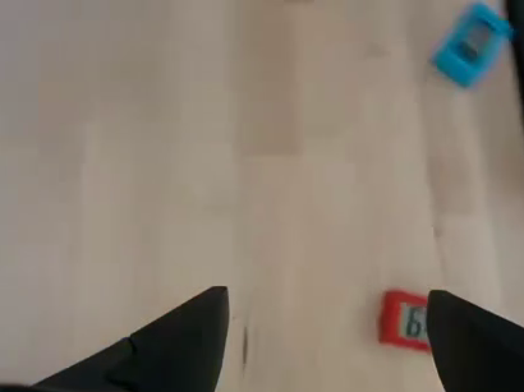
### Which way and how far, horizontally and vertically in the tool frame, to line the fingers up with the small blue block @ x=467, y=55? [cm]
You'd move 12.8 cm to the right and 7.7 cm up.

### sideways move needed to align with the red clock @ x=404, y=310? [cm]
It comes to 6.5 cm to the right.

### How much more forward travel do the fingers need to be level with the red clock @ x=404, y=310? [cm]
Approximately 13.8 cm.

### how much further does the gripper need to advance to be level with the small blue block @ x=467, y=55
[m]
Roughly 0.250 m.

